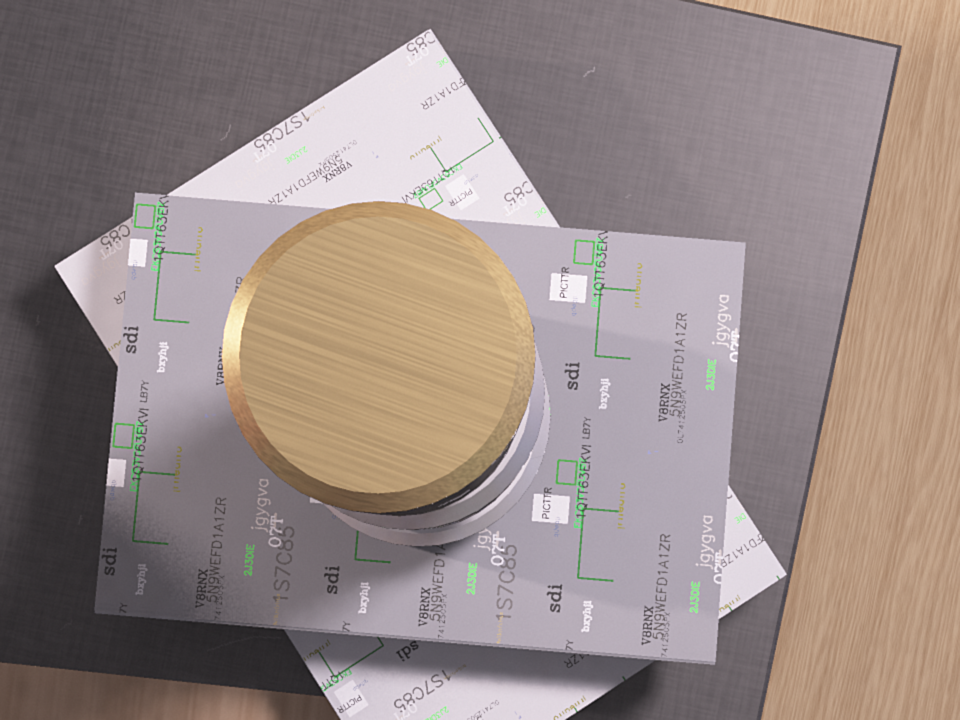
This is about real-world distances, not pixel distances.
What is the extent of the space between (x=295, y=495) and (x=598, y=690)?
12.7cm

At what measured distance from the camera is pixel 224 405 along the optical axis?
68.7 centimetres

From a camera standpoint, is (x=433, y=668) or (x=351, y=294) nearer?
(x=351, y=294)

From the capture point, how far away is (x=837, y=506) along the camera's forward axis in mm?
1429

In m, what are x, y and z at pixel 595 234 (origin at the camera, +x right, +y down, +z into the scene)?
(0.040, -0.043, 0.692)

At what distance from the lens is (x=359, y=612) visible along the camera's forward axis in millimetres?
681

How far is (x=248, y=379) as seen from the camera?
0.42m

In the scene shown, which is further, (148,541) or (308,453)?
(148,541)

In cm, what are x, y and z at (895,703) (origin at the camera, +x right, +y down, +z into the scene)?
(29.2, 24.2, 141.8)

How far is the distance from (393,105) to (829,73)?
166 millimetres

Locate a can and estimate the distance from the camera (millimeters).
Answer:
[379,358], 420 millimeters

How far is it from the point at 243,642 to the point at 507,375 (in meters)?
0.35

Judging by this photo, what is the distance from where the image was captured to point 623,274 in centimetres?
69.1

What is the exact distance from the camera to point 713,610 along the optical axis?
682mm

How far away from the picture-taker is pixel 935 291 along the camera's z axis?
4.731 feet

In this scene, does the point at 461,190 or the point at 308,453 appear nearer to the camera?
the point at 308,453

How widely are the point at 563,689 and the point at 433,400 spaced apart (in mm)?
308

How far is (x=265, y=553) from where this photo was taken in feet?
2.24
